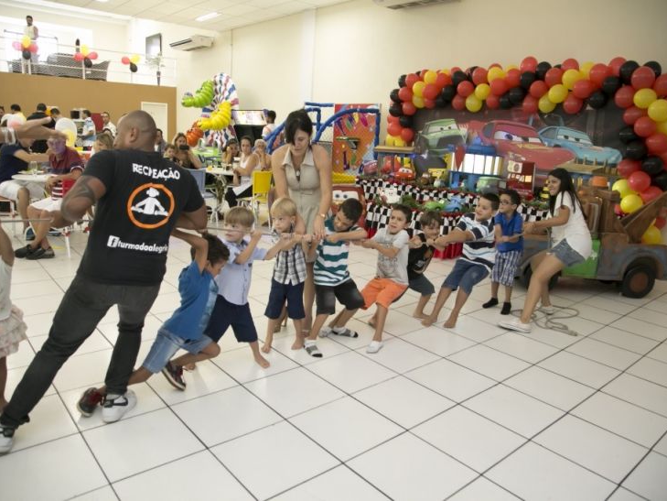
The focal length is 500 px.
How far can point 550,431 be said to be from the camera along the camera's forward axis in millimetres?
2709

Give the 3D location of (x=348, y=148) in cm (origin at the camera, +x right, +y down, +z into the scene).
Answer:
(30, -206, 1009)

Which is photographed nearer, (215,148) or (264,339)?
(264,339)

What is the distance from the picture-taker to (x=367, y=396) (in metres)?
2.96

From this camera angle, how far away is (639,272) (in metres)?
5.32

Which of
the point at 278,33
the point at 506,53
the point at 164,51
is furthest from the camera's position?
the point at 164,51

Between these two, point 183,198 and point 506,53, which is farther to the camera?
point 506,53

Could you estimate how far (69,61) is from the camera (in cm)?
1464

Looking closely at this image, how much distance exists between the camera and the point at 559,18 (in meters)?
7.11

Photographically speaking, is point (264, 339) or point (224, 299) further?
point (264, 339)

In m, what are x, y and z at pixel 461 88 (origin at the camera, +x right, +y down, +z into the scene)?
(1.97, -2.49, 7.66)

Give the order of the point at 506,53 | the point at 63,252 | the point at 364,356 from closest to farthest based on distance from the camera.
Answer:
the point at 364,356
the point at 63,252
the point at 506,53

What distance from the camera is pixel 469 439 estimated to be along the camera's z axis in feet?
8.50

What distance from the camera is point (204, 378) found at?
3.04 m

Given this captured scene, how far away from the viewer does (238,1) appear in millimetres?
10648

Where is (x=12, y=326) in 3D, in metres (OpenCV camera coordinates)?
(-1.55, 0.37, 2.40)

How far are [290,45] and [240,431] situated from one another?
1098 cm

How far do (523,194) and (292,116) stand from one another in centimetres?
438

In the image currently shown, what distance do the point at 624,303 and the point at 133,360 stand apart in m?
4.83

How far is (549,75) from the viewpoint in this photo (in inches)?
263

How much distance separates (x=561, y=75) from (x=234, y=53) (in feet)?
31.9

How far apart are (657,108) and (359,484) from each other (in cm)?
572

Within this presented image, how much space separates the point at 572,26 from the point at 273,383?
6.72 metres
